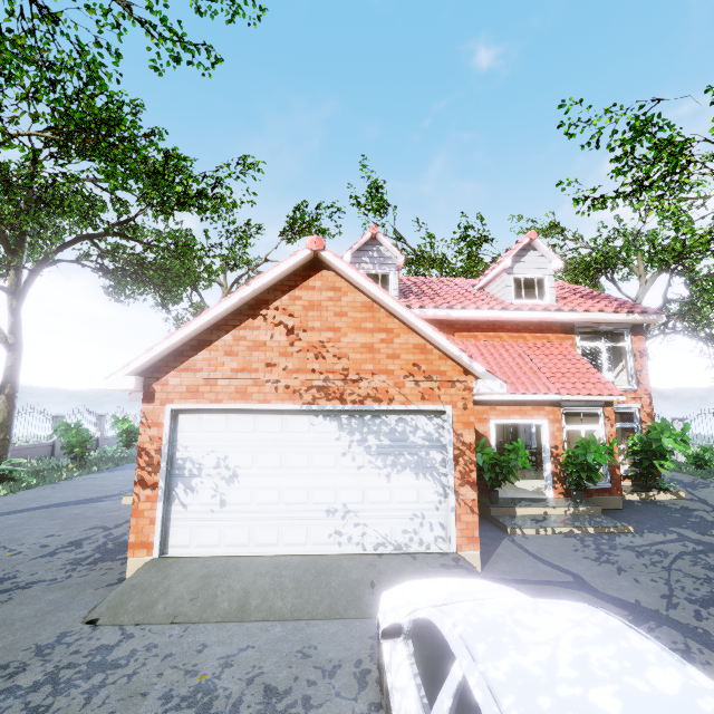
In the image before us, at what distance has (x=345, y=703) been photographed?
3.44 meters

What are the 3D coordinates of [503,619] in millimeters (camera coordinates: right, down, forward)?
(956, 1712, 2326)

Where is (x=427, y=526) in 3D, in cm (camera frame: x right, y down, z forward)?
(128, 304, 643)

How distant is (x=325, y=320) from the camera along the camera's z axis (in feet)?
22.2

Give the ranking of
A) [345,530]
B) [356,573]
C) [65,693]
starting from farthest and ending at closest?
[345,530] → [356,573] → [65,693]

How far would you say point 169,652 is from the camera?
13.6 ft

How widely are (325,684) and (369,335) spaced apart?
493 centimetres

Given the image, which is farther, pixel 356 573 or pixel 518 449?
pixel 518 449

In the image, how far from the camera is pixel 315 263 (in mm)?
6926

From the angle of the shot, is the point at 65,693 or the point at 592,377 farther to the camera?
the point at 592,377

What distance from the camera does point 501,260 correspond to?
1344 cm

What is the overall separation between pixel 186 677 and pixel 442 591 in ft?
9.32

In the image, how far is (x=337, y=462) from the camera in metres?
6.50

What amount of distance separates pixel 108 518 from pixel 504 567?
9.58m

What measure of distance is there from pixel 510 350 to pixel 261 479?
973 centimetres

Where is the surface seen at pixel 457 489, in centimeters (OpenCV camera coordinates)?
(182, 239, 645)

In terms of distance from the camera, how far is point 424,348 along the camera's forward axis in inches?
268

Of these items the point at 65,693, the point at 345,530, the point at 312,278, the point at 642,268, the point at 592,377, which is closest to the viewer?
the point at 65,693

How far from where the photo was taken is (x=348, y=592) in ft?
17.3

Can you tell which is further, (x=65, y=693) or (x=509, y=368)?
(x=509, y=368)

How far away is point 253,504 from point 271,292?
3867 mm

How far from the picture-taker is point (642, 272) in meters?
21.1

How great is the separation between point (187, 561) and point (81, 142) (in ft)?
51.0
